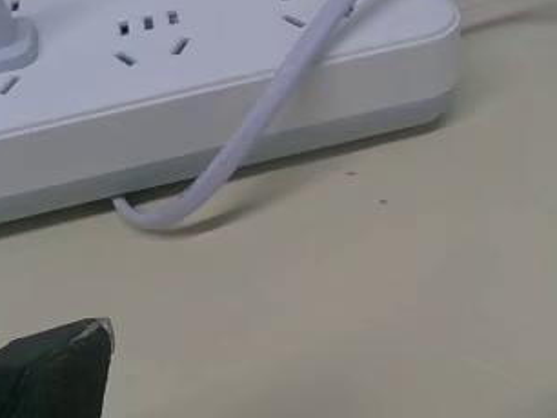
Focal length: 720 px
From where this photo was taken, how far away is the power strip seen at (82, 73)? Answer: 194mm
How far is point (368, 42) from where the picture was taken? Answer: 191mm
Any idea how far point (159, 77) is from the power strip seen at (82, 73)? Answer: 21mm
